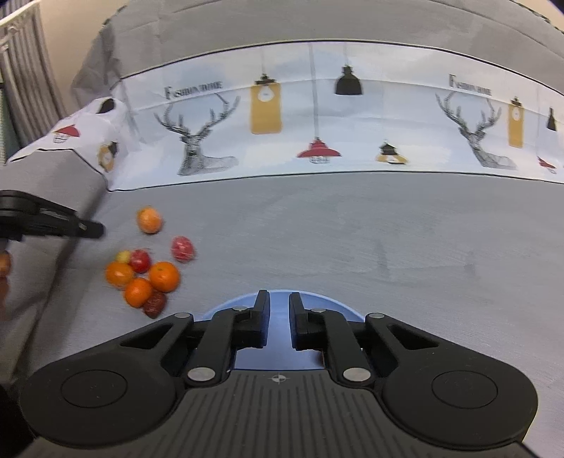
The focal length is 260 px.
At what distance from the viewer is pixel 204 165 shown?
497 mm

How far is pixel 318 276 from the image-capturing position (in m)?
0.285

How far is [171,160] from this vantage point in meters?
0.520

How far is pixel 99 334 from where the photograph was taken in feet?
0.814

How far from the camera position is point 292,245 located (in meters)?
0.325

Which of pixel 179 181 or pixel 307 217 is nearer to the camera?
pixel 307 217

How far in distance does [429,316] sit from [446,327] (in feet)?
0.073

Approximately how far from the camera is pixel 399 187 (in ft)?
1.250

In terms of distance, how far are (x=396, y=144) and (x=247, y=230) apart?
1.111ft

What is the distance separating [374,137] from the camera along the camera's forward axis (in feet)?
1.550

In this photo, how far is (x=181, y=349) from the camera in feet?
0.254

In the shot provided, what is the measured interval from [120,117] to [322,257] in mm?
547

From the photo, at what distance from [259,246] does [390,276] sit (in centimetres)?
16.1

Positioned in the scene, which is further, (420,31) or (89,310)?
(420,31)

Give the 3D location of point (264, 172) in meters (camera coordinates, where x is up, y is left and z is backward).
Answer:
(0.109, 0.024, -0.454)

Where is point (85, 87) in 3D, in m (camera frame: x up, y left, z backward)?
(0.440, 0.571, -0.541)

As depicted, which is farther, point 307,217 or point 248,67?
point 248,67

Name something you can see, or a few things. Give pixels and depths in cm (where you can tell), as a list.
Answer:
- lone orange (150,219): 35.4 cm
- blue bowl (282,299)
- dark red fruit (155,304): 26.5 cm
- small yellow-green fruit (122,256): 31.4 cm
- grey sofa seat (388,247): 30.0 cm
- printed cloth (317,116): 47.9 cm
